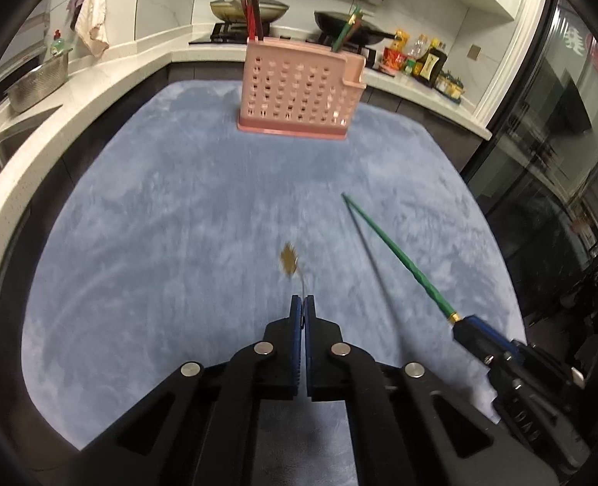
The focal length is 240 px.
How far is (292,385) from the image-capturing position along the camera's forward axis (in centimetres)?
6.8

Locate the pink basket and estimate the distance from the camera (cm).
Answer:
[299, 94], 29.3 cm

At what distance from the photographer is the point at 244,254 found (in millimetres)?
220

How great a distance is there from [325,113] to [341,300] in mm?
284

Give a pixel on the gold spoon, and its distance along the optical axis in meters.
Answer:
[290,262], 0.226 meters

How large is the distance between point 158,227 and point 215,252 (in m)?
0.071

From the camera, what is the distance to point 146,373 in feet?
0.460

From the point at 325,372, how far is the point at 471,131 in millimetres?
1144

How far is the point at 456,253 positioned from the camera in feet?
0.935

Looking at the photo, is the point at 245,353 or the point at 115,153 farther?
the point at 115,153

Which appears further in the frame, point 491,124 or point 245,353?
point 491,124

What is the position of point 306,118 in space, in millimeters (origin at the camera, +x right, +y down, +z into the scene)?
(11, -193, 331)

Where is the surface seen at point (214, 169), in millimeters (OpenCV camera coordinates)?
(-106, -91, 273)

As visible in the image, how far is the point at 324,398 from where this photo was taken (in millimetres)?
68

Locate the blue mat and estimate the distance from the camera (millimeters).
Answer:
[148, 260], 193 millimeters

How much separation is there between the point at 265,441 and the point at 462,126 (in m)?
1.150

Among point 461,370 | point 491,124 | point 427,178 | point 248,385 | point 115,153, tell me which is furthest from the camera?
point 491,124

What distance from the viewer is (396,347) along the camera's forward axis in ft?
0.645

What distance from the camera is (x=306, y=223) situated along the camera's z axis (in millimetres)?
256

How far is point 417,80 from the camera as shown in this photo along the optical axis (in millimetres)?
864
